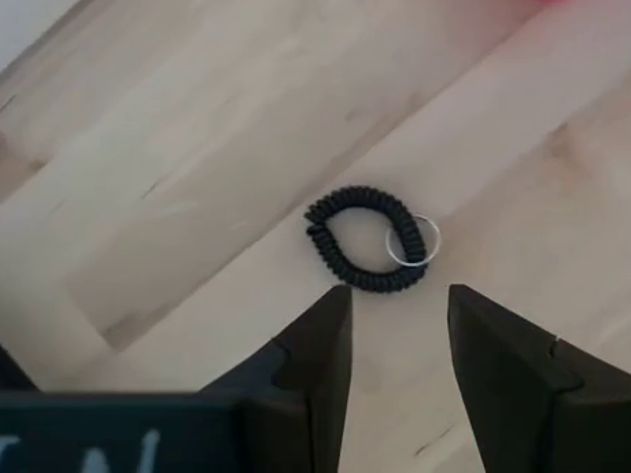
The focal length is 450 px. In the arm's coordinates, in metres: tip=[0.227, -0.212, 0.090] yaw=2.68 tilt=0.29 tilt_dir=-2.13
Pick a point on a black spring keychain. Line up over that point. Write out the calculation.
Black spring keychain: at (365, 198)
Spot straight below the gripper: (377, 257)
Error right in the picture ≈ -0.006 m
Error up in the picture ≈ 0.027 m
Picture right, in the arm's axes = (cos(yaw), sin(yaw)) = (cos(2.68), sin(2.68)) = (-0.895, 0.445)
Picture up, in the arm's axes = (-sin(yaw), cos(yaw)) = (-0.445, -0.895)
Move = error right × picture right + error up × picture up = -0.006 × (-0.895, 0.445) + 0.027 × (-0.445, -0.895) = (-0.007, -0.027) m
Goal = tip + move = (0.227, -0.212) + (-0.007, -0.027) = (0.220, -0.239) m
Length of the move = √((-0.007)² + (-0.027)²) = 0.028 m
Already lined up (within 0.02 m)? 0.028 ≥ 0.02, so no
